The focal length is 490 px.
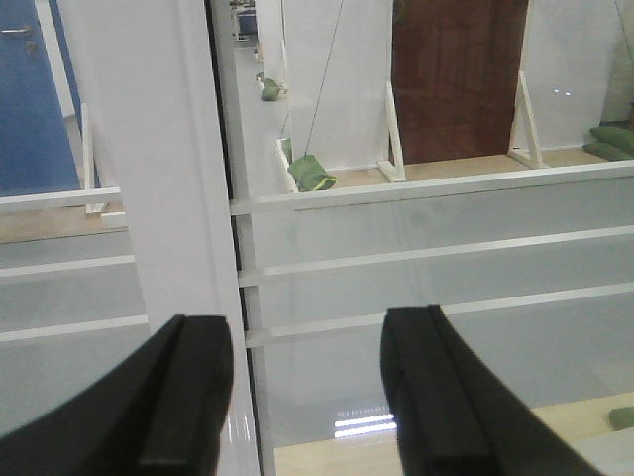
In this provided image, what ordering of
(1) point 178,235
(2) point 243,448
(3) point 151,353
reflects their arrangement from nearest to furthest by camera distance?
(3) point 151,353
(1) point 178,235
(2) point 243,448

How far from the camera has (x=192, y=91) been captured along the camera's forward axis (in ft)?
1.100

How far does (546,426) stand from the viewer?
7.9 cm

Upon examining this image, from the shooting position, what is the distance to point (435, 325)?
0.102 metres

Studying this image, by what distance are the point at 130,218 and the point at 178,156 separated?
0.185 ft

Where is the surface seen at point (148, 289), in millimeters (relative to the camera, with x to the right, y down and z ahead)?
(-118, 52, 363)

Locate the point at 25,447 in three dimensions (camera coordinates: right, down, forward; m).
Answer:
(-0.039, 0.031, 0.067)

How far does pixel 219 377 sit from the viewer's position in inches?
3.76

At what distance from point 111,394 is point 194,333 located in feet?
0.077

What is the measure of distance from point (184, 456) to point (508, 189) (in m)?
0.395

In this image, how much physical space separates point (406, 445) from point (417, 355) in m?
0.016

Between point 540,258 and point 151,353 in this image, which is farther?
point 540,258

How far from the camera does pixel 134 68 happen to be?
1.055 feet

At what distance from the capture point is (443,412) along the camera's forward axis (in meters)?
0.079

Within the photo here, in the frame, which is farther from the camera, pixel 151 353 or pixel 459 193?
pixel 459 193

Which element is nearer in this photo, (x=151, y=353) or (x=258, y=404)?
(x=151, y=353)

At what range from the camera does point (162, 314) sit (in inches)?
14.83

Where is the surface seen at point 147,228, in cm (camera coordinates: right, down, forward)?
(-11.4, 0.7, 34.7)

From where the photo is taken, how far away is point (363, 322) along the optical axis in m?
0.439

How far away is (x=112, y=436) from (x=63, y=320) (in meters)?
0.403

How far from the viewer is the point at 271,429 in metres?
0.484

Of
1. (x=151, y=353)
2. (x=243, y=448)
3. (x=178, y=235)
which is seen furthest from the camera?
(x=243, y=448)

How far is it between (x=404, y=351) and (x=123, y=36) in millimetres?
287
